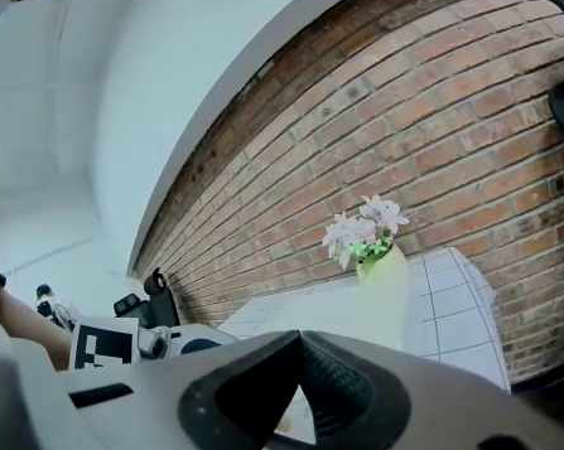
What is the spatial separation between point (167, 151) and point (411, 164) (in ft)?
2.745

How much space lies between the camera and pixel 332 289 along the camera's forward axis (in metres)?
0.537

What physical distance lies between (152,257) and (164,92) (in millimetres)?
1470

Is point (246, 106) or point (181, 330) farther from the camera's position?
point (246, 106)

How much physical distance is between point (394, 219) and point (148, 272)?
2.359 m

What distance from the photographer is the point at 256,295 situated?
84.1 cm

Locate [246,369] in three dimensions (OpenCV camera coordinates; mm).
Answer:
(-15, 55, 61)

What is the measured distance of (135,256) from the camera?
1758mm

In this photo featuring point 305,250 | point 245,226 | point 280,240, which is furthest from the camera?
point 245,226

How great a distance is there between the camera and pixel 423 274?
34.1 centimetres

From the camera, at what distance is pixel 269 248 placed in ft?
2.332

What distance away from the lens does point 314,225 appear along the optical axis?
0.578 metres

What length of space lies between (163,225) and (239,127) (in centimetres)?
94.2

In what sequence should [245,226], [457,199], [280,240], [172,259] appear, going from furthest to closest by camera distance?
[172,259], [245,226], [280,240], [457,199]

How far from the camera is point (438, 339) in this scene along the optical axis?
181 mm

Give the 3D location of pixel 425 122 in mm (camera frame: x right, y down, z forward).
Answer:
(320, -241, 343)

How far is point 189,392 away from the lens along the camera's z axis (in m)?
0.045

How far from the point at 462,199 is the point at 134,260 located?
2598 millimetres

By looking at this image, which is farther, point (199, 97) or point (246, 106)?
point (246, 106)

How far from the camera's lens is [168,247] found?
4.199ft

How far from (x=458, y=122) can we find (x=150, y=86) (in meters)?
1.105

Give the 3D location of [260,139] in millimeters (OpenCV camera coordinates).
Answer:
(-72, -281, 605)

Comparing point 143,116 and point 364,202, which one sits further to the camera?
point 143,116
